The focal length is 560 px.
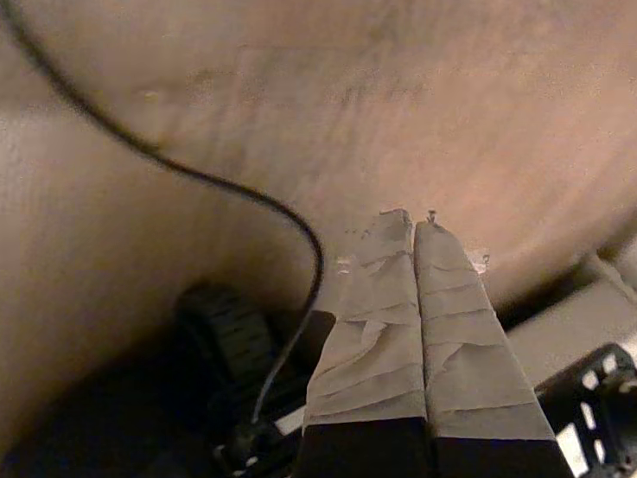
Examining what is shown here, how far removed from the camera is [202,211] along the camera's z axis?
0.58 m

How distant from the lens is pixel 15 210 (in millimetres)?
440

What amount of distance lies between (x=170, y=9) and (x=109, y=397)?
43.9 cm

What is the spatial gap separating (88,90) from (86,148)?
50 millimetres

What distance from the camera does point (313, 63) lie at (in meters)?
0.54

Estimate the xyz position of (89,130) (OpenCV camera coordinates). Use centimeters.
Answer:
(-17.2, -8.1, 43.5)

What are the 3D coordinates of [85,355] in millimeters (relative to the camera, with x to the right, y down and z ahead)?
(-251, 126, 616)

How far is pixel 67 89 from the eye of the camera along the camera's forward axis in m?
0.40

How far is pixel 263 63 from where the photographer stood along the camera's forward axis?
49.8 centimetres

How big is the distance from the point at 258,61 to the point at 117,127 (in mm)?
132

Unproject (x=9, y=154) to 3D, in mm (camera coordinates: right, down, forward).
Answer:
(-216, -59, 407)

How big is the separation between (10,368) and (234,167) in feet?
0.96

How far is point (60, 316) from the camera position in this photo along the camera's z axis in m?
0.55

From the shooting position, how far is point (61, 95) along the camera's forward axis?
1.324 feet

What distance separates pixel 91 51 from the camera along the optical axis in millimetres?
394

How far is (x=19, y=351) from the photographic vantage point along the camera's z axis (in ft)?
1.80

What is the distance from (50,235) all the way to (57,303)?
0.300ft

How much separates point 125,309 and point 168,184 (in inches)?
6.49
